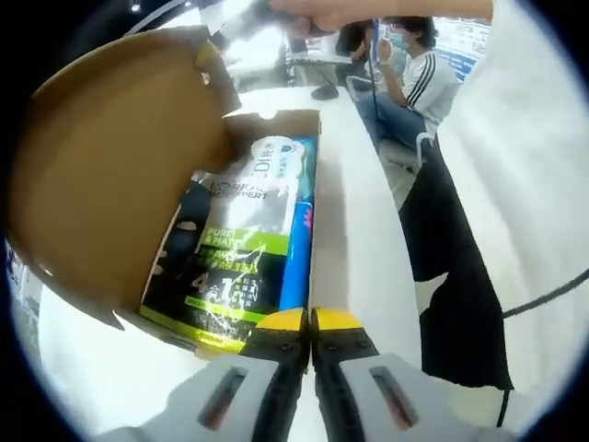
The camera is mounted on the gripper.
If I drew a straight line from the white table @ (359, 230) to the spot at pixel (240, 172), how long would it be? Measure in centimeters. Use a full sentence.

The direct distance between the white table @ (359, 230) and the spot at pixel (240, 172) works out to 15.8 cm.

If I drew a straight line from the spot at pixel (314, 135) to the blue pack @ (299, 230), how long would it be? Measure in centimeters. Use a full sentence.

The direct distance between the spot at pixel (314, 135) and the blue pack @ (299, 230) works out to 17.5 cm.

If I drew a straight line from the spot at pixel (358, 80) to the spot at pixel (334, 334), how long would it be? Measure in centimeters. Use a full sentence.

The direct distance between the spot at pixel (358, 80) and the spot at pixel (334, 334) works out to 187.8 cm.

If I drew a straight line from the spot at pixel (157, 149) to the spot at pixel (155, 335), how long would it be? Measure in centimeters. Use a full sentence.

The direct distance between the spot at pixel (157, 149) and the spot at pixel (155, 335) works out to 16.5 cm.

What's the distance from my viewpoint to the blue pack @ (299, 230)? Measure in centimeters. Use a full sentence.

From the lens, the blue pack @ (299, 230) is about 16.0 cm away.

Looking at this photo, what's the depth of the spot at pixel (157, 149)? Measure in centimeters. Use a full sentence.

The camera sees the spot at pixel (157, 149) at a depth of 14.2 cm.

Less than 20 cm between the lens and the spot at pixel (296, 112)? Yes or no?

no

